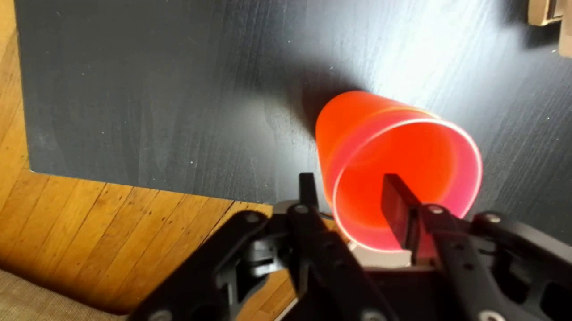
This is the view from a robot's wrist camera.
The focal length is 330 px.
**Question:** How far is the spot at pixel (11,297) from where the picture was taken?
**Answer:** 70.1 cm.

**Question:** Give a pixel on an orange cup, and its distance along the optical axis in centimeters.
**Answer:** (345,111), 20.0 cm

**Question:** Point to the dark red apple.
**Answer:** No dark red apple in view.

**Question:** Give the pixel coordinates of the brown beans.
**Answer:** Brown beans not found.

